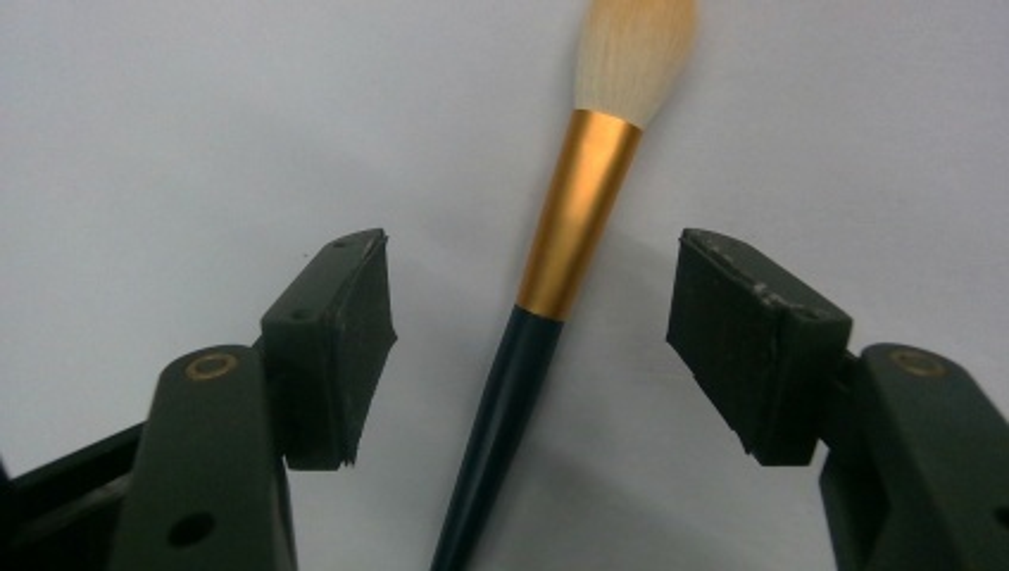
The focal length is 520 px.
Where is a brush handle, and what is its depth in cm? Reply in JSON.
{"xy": [527, 346], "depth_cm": 11.7}
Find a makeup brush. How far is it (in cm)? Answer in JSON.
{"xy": [638, 29], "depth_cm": 10.2}
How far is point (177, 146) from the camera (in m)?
0.135
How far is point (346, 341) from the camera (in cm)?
7.7
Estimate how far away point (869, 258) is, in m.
0.111
